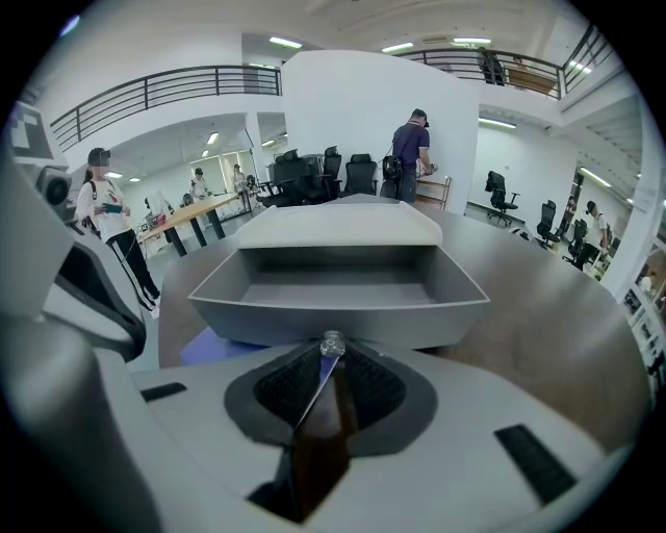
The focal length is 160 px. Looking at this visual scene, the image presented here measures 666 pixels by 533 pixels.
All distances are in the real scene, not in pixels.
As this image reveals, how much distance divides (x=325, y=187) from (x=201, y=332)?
8.450 feet

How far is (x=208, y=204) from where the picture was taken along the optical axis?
1.050m

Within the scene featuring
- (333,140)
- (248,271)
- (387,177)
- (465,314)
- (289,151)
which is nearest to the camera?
(465,314)

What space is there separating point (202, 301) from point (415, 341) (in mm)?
202

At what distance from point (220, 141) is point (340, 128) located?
4136 millimetres

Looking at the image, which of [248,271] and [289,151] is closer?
[248,271]

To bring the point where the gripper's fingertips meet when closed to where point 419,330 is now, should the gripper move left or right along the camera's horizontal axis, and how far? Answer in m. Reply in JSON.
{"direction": "right", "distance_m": 0.083}

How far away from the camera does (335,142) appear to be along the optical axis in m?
2.573

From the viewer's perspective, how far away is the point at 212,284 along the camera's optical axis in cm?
14.1

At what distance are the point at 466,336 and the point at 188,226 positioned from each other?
4770 millimetres

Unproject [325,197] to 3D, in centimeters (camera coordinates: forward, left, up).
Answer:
(238.9, 10.9, 105.1)

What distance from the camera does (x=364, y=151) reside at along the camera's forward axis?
232.5 cm

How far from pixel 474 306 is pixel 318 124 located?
150.07 inches

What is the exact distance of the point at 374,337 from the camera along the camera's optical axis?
122mm

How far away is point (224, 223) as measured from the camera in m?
3.101

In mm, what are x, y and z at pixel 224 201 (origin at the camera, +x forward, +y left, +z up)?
(1043, 846, 484)

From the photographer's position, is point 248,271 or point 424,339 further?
point 248,271

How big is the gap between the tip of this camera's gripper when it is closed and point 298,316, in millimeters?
26

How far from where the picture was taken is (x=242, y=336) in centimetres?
13.5

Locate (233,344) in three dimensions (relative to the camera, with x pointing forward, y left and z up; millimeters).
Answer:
(141, 106, -87)

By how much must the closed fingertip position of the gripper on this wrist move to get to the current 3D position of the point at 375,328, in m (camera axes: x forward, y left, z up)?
(0.012, -0.042, 0.000)

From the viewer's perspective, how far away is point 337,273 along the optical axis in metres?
0.216

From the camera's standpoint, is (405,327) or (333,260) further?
(333,260)

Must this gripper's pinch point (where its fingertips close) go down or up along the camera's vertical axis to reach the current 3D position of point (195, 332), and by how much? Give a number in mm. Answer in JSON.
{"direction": "down", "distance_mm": 37}

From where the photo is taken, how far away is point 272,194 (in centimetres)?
238.7

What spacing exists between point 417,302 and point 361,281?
7.4 centimetres

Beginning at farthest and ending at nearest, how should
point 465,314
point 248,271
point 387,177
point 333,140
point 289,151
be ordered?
point 333,140, point 289,151, point 387,177, point 248,271, point 465,314
